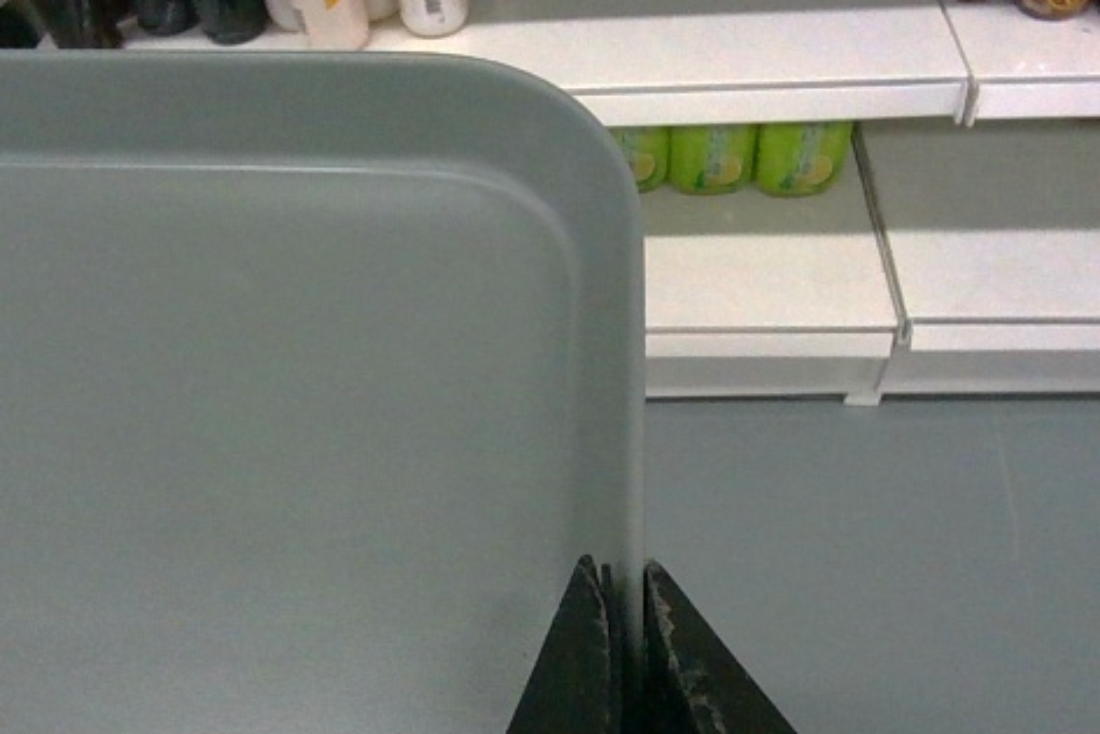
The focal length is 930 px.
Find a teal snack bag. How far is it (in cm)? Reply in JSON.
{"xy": [800, 154], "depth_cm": 104.8}
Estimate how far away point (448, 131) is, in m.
0.15
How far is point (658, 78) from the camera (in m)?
0.84
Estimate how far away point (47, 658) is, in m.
0.11
